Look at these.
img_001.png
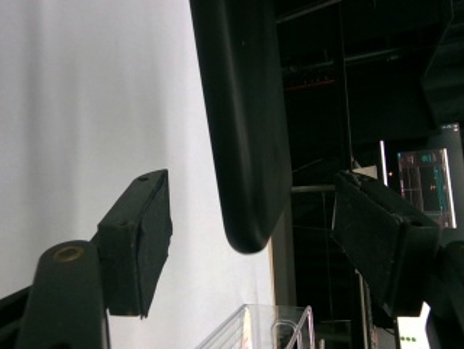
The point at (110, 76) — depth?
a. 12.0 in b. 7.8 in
b
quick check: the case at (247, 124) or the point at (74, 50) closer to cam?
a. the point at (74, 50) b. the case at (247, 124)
b
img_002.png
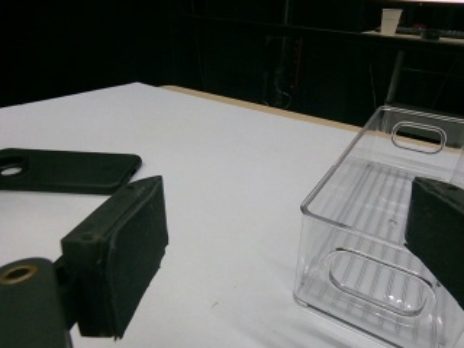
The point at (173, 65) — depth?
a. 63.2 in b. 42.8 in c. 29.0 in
a
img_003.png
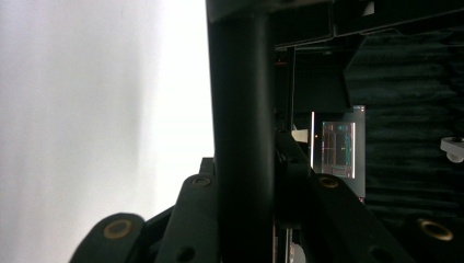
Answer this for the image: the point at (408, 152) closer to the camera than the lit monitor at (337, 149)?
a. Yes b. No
b
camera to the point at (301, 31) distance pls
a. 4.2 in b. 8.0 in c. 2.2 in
a
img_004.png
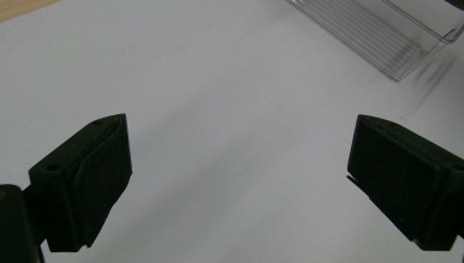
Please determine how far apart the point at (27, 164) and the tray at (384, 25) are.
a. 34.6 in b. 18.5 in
b
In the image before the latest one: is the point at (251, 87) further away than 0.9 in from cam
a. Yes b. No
a
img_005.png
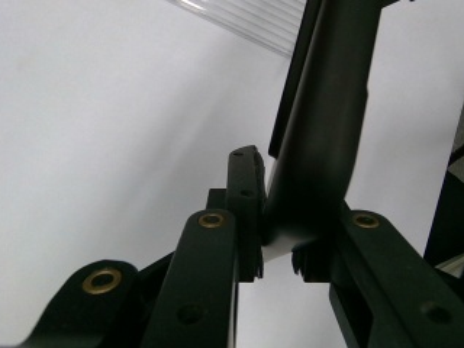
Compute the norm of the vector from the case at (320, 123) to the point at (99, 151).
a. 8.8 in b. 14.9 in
a
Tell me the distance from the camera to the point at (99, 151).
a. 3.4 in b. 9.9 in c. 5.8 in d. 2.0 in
b
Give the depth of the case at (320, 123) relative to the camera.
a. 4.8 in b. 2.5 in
b
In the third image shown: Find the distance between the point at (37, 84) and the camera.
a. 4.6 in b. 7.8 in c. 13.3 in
a
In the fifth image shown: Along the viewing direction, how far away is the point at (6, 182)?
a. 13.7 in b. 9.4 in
b
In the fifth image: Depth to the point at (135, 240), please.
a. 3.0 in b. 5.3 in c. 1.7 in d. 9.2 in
d
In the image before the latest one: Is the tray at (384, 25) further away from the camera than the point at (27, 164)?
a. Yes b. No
a
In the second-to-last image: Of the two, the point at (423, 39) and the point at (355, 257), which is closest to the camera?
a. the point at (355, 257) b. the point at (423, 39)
a
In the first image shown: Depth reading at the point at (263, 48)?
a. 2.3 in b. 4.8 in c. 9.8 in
b
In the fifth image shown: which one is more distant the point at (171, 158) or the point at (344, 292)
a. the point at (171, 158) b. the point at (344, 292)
a
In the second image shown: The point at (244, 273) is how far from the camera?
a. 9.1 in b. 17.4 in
a
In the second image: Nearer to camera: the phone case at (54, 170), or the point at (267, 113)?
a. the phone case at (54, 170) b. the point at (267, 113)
a
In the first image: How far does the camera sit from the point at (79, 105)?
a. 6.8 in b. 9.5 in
a
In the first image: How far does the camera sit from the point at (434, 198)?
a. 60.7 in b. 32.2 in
a
